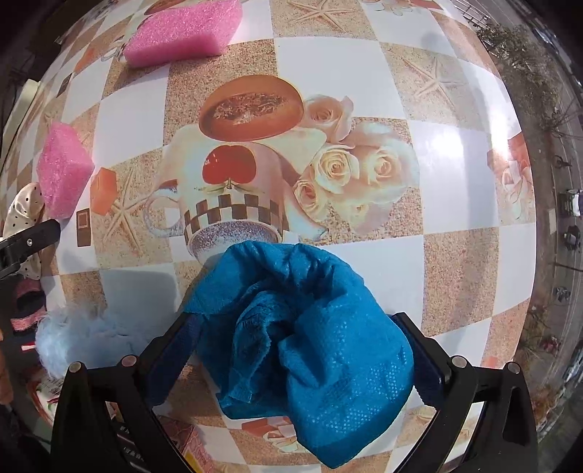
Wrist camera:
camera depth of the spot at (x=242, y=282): 10 cm.
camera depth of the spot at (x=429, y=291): 11 cm.
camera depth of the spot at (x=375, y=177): 10 cm.
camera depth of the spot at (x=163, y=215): 10 cm.
